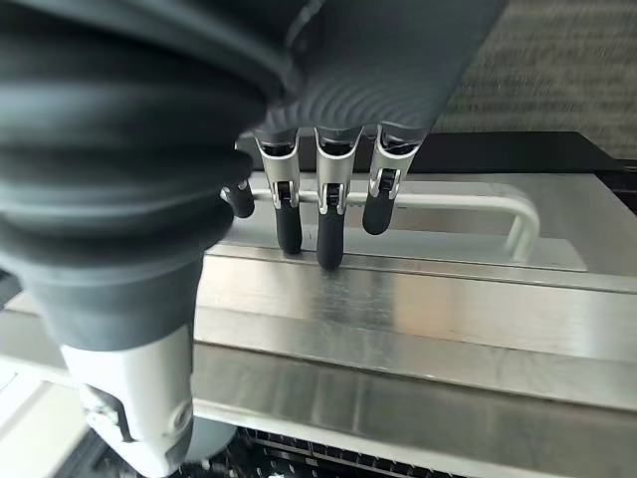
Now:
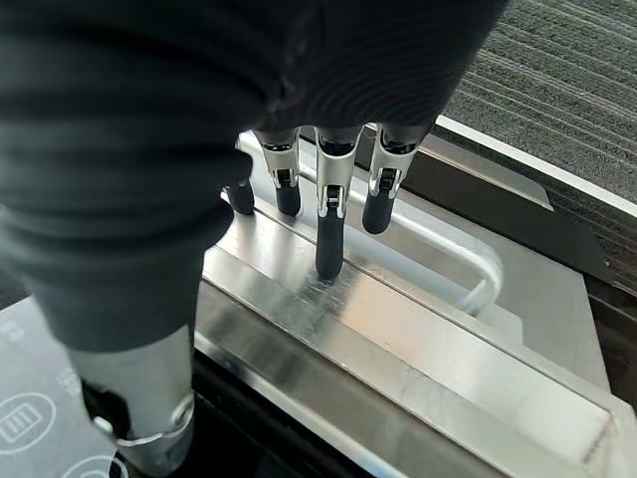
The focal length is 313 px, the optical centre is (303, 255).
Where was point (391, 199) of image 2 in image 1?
on the gripper
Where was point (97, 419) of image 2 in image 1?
on the gripper
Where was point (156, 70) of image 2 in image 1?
on the gripper
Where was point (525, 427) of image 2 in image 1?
out of view
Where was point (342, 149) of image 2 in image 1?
on the gripper
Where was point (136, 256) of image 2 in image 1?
on the gripper
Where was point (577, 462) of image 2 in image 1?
out of view
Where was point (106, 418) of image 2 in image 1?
on the gripper
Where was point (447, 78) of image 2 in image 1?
on the gripper
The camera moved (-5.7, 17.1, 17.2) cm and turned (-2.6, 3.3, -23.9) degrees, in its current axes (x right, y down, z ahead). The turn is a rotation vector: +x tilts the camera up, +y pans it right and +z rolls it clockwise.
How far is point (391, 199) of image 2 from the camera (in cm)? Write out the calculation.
Same point in image 1: it moves with the camera, so can't triangulate
Depth by eye ≈ 14.7 cm
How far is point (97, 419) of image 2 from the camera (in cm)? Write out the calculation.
Same point in image 1: it moves with the camera, so can't triangulate
Depth by eye ≈ 6.2 cm
